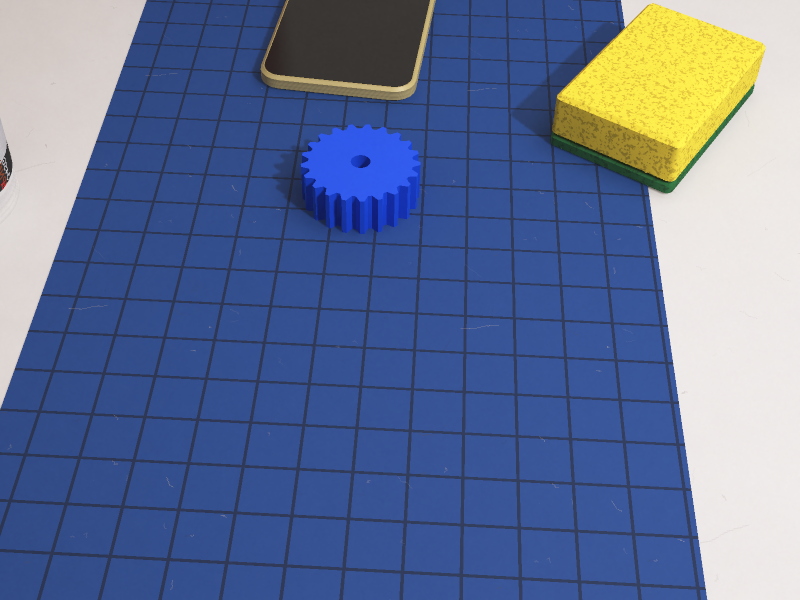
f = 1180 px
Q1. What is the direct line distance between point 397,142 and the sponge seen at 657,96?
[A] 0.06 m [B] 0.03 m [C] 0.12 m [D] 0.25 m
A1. [C]

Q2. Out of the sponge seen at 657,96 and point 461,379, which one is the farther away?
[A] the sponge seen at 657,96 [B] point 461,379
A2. [A]

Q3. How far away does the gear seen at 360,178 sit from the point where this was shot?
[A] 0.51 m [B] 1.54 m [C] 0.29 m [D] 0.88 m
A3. [A]

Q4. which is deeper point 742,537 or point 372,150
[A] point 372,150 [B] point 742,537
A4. [A]

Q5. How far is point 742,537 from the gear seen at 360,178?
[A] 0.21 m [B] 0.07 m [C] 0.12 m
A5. [A]

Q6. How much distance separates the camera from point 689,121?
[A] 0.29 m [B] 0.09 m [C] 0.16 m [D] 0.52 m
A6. [D]

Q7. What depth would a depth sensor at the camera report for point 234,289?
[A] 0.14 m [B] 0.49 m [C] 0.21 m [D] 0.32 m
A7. [B]

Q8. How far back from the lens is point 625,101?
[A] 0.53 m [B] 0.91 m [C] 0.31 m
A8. [A]

